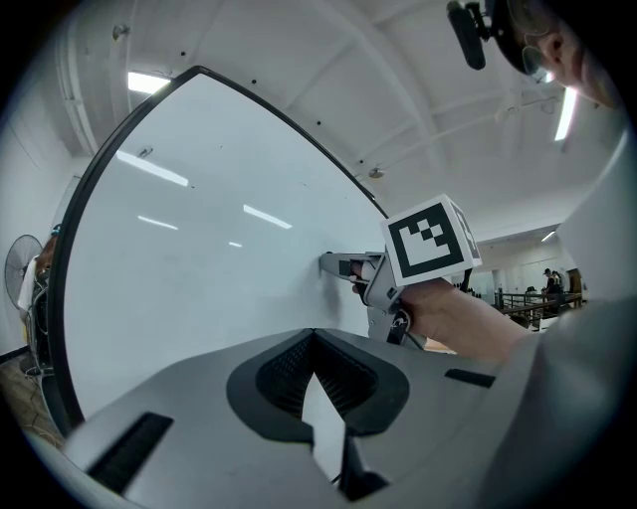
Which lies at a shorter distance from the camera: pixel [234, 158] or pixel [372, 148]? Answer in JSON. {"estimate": "pixel [234, 158]"}
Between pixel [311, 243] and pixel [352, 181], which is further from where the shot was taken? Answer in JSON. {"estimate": "pixel [352, 181]"}
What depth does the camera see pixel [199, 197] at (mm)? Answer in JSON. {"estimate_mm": 127}
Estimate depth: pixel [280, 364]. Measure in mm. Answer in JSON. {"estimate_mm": 67}
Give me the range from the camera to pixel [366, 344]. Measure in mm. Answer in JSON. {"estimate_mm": 79}
